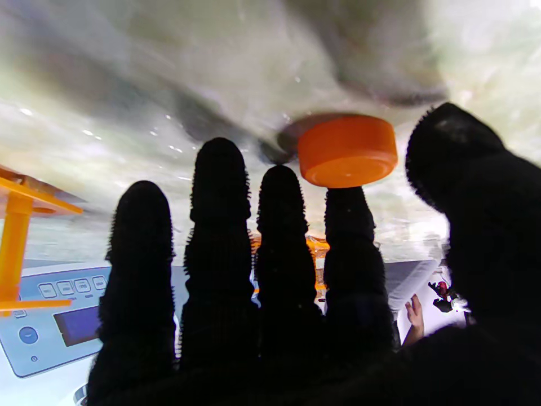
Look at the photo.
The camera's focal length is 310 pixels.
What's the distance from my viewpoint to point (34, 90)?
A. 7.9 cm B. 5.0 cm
A
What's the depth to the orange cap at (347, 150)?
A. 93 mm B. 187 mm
A
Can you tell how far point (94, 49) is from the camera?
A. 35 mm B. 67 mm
B
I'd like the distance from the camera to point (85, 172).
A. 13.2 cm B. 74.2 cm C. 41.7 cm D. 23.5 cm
A
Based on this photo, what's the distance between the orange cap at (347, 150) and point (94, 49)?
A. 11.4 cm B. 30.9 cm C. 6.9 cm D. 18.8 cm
C
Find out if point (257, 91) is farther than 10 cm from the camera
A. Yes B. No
B
